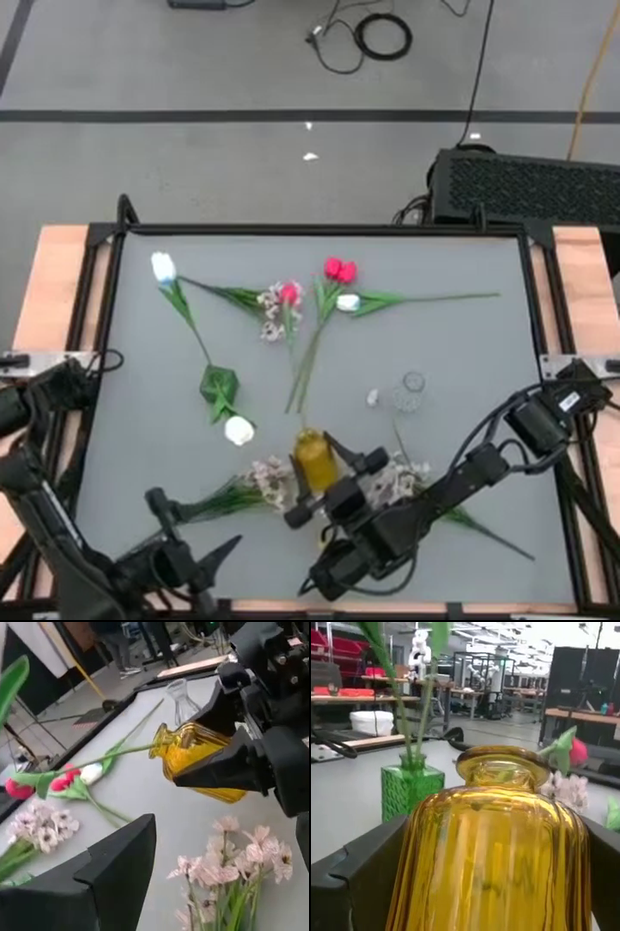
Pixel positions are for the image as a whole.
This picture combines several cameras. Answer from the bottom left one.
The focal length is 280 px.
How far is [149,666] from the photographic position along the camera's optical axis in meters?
4.683

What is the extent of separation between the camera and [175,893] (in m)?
0.286

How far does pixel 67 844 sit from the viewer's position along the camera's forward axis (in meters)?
0.445

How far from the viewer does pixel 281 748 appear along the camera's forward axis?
0.168 metres

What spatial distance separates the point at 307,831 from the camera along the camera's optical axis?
0.090 meters

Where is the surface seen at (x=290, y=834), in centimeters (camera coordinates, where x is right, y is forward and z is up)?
(14.0, 26.9, -6.0)

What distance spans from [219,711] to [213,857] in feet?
0.486

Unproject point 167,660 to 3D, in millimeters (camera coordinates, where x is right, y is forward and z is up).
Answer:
(188, 3755, 1561)

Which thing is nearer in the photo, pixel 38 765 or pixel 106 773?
pixel 106 773

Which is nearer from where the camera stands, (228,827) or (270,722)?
(270,722)

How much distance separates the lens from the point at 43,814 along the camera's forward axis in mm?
486

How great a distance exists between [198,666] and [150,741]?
1.166 feet

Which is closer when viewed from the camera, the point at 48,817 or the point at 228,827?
the point at 228,827

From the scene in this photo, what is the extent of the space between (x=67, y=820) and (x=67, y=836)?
0.037 metres

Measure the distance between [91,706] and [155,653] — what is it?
1326mm

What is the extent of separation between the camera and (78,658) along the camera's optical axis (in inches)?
223.67

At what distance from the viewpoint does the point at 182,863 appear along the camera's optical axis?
239 mm
